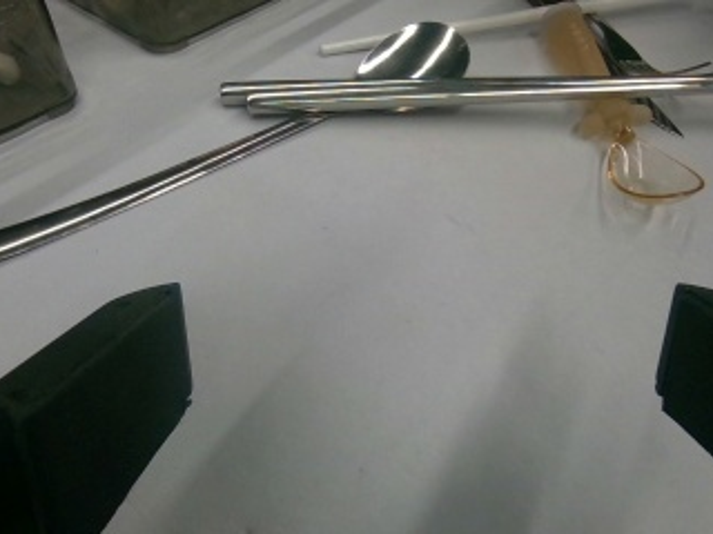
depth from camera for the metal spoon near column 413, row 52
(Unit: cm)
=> Roughly 18.8 centimetres
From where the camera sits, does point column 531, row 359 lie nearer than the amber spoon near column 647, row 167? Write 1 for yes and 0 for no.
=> 1
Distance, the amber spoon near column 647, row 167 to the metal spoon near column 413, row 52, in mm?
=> Roughly 105 millimetres
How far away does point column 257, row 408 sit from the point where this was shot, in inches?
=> Roughly 4.6 inches
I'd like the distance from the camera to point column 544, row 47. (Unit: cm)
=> Roughly 23.3 centimetres
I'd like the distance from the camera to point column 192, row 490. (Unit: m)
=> Roughly 0.106 metres
